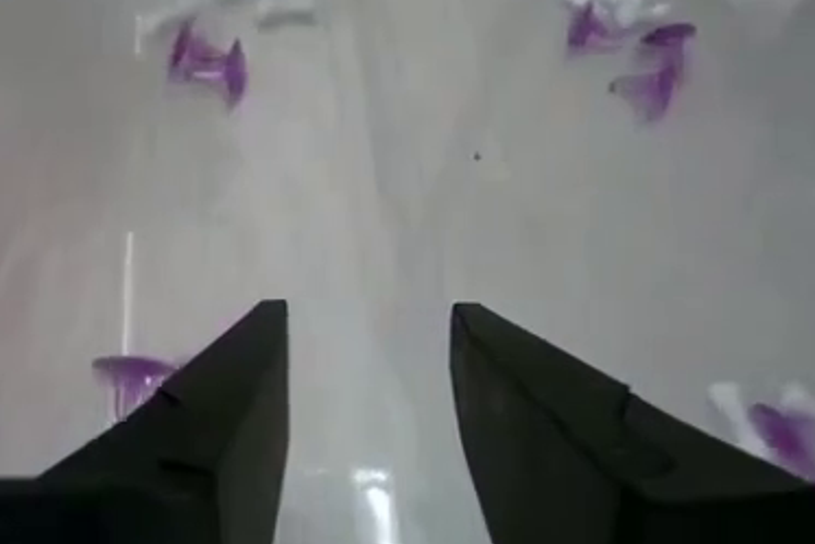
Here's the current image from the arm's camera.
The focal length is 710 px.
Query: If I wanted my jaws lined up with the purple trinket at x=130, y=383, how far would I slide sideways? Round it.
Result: 6 cm to the left
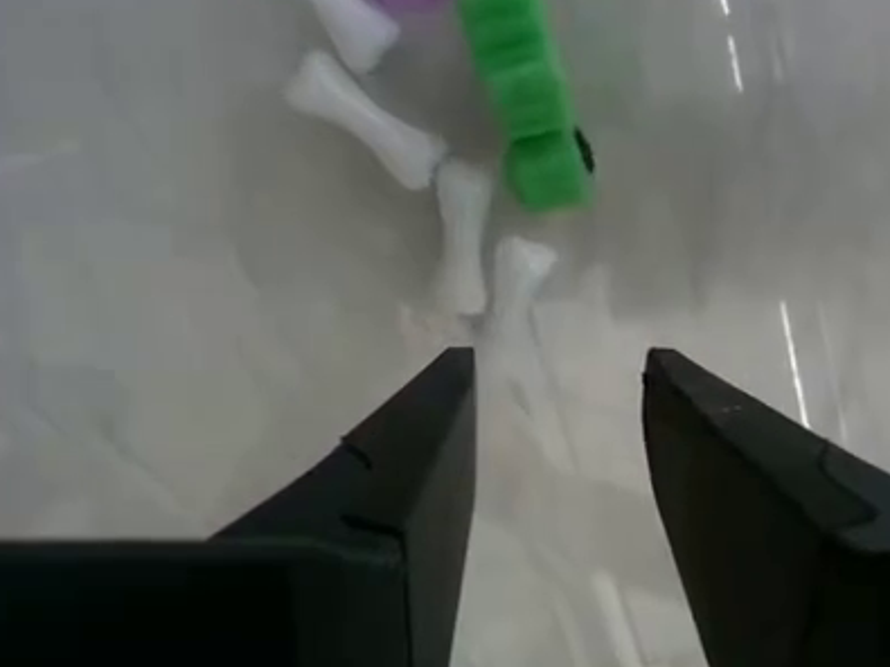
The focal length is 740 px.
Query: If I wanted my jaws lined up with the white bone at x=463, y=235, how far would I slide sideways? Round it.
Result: 2 cm to the left
